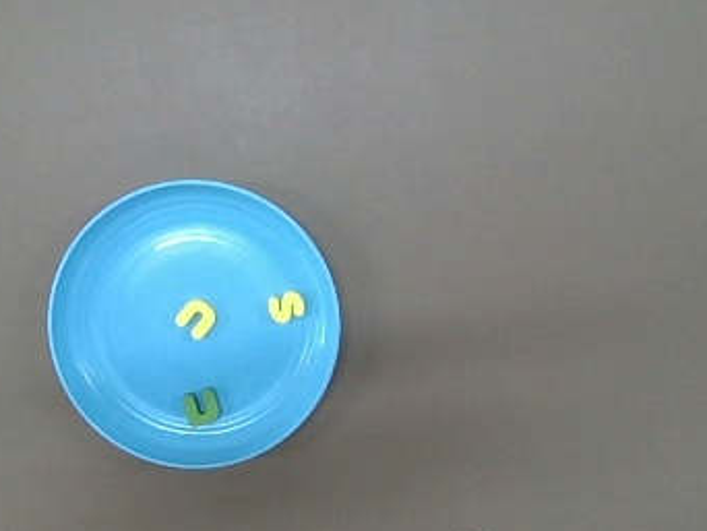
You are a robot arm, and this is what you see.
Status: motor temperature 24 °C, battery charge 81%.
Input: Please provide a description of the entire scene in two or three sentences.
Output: A round blue plate rests on a plain greyish-brown surface, towards the left of the view. Three small letter-shaped pieces lie on the plate: two yellow and one green. The rest of the surface is empty.
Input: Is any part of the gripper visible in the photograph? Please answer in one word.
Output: No
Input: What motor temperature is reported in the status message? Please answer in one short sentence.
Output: The reported motor temperature is 24 °C.
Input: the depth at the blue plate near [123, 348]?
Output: around 21.5 in
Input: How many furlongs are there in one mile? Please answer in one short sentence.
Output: There are eight furlongs in one mile.
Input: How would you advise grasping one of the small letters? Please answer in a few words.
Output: Pinch it gently by its sides.
